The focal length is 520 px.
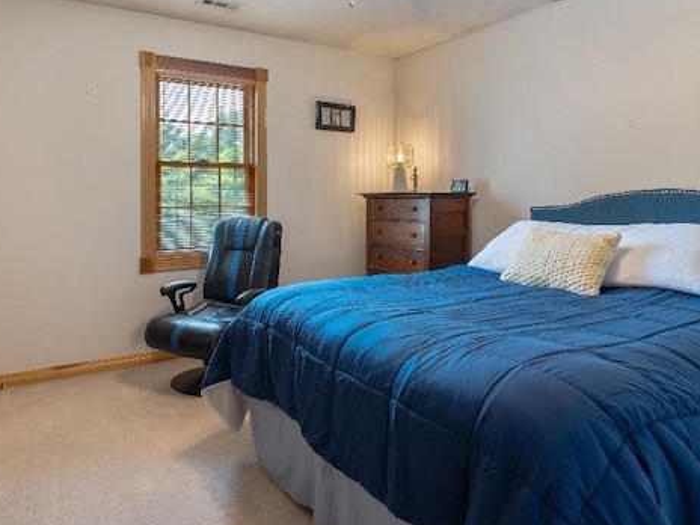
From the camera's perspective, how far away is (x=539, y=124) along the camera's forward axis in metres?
3.64

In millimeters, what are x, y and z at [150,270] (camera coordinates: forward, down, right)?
(3706, 57, -1457)

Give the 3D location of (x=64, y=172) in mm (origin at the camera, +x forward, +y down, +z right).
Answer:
(3327, -602, -1916)

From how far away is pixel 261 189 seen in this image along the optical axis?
411cm

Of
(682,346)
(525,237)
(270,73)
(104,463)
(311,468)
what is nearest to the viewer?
(682,346)

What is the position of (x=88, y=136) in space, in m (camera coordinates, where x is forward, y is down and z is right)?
(3.38, -0.86, -1.79)

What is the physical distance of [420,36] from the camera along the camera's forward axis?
13.5 ft

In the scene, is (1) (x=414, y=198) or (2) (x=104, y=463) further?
(1) (x=414, y=198)

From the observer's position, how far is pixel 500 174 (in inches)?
155

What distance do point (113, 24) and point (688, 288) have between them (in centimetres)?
369

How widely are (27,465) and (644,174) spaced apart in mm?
3568

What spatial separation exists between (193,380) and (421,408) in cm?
234

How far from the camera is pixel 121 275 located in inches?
142

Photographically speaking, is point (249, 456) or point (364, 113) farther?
point (364, 113)

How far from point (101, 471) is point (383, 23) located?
3.36 m

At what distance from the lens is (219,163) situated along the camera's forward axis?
13.1 feet

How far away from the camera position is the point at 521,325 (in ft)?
5.72

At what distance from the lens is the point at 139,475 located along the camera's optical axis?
2.27 metres

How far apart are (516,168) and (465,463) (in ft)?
9.83

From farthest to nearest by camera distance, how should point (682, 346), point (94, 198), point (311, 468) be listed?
point (94, 198) → point (311, 468) → point (682, 346)

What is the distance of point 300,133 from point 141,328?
6.51ft

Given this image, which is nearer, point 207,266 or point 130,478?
point 130,478

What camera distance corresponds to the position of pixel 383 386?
146 centimetres
